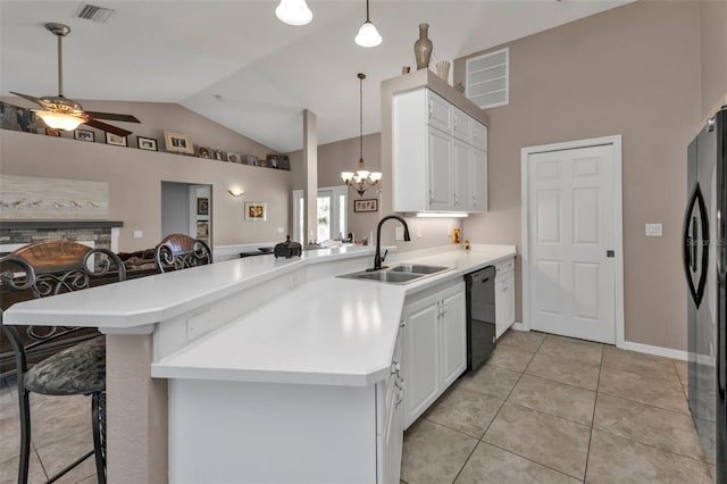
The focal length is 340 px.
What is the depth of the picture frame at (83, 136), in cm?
585.7
